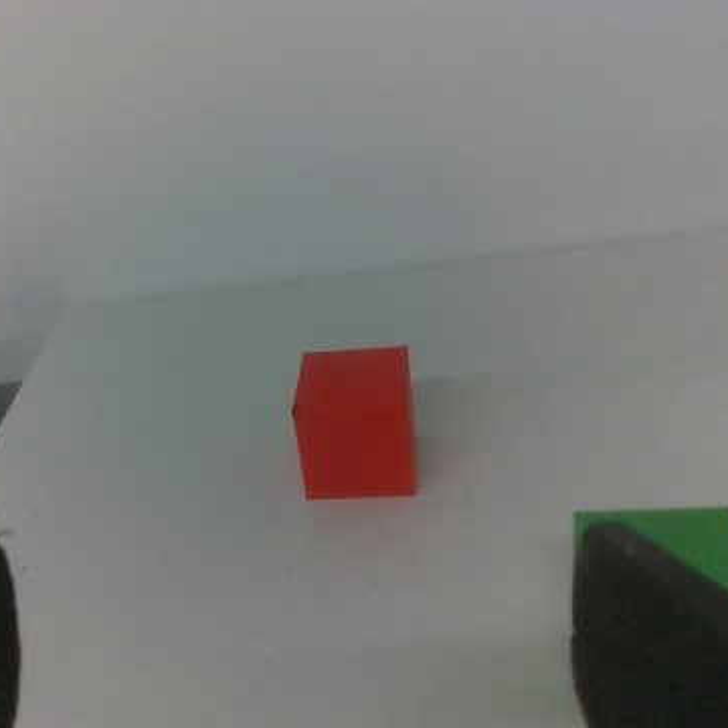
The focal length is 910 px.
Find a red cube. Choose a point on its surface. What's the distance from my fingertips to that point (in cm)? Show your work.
Where the fingertips would meet: at (303, 588), depth ≈ 11.9 cm
Red cube: at (352, 407), depth ≈ 38.7 cm
Forward = object depth − fingertip depth = 38.7 − 11.9 = 26.8 cm
Right of the fingertips ≈ 2.9 cm
Down from the fingertips ≈ -1.2 cm
Total distance = √(forward² + right² + down²) = √(26.8² + 2.9² + (-1.2)²) = 27.0 cm
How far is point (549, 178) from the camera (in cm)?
59.5
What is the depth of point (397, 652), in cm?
33.2
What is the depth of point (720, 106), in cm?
57.0
